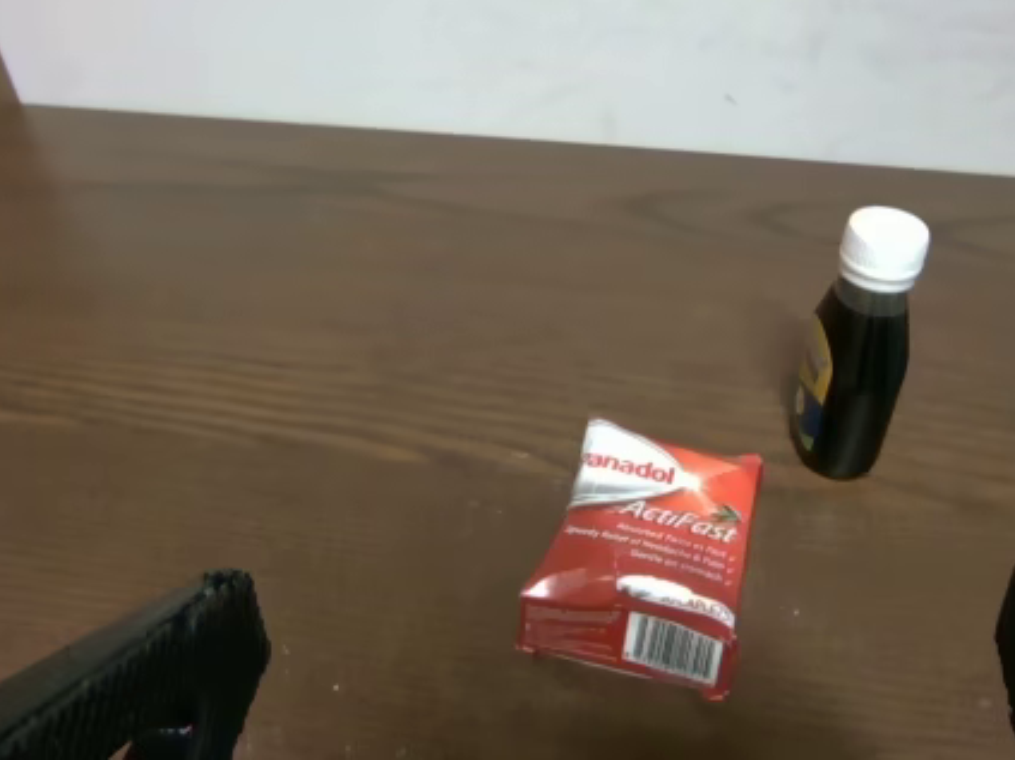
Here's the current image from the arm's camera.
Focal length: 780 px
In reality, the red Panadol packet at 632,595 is 62 mm wide.
